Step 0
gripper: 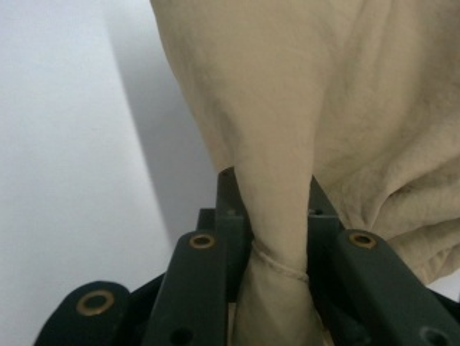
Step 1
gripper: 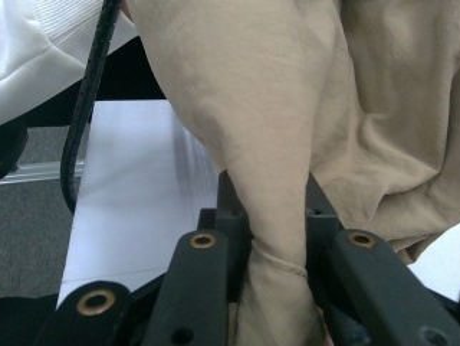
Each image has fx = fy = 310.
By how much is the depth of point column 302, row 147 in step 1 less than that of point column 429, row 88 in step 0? 4.8cm
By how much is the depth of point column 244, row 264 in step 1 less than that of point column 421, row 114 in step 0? 4.6cm
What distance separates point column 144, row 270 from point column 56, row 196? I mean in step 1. 104.5cm
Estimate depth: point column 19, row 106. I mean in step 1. 28.1cm
